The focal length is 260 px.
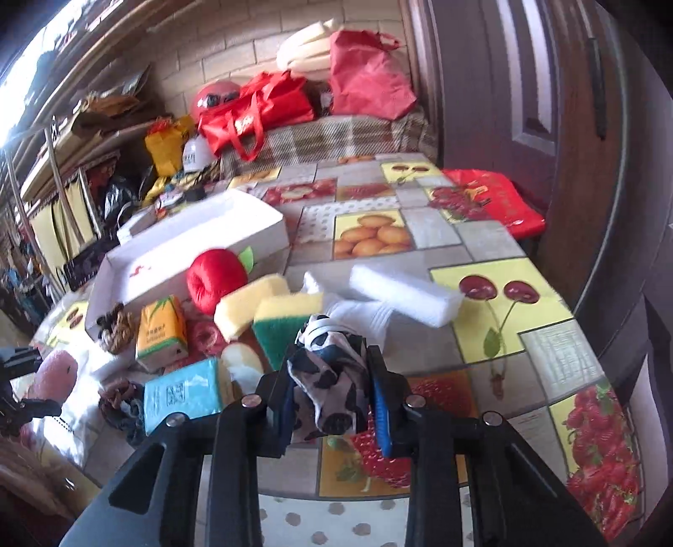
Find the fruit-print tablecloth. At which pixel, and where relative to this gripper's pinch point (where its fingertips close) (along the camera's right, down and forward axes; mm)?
(547, 345), offset (172, 12, 24)

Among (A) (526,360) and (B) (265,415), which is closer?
(B) (265,415)

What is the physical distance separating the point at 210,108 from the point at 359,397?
108.2 centimetres

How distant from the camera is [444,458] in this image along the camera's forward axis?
49 millimetres

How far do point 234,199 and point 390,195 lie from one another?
0.31m

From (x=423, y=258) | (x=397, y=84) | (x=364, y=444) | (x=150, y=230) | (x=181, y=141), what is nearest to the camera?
(x=364, y=444)

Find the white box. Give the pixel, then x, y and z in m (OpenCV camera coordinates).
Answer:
[235, 227], at (-0.165, -0.097, 0.409)

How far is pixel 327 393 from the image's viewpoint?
0.290 feet

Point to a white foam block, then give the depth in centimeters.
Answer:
[404, 294], 18.6 centimeters

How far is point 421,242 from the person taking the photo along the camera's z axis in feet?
0.98

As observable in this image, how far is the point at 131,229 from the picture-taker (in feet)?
1.58

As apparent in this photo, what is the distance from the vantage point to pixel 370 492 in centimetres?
11.1

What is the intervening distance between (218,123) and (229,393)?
0.90m

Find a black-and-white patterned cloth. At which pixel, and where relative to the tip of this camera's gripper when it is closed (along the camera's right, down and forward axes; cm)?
(332,378), offset (-0.1, -0.3, -4.0)

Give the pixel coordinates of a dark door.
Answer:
[525, 105]

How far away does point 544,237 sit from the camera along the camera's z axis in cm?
45.4

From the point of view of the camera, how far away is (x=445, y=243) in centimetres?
28.7

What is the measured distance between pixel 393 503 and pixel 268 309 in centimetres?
13.9

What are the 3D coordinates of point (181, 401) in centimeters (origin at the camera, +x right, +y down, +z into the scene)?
(-10.4, 8.0, 14.2)

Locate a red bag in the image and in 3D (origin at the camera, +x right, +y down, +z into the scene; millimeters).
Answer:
(496, 202), at (431, -219, 563)

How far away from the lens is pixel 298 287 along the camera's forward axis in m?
0.27

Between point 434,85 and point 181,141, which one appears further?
point 181,141

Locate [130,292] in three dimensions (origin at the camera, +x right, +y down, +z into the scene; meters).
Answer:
(-0.314, 0.012, 0.312)
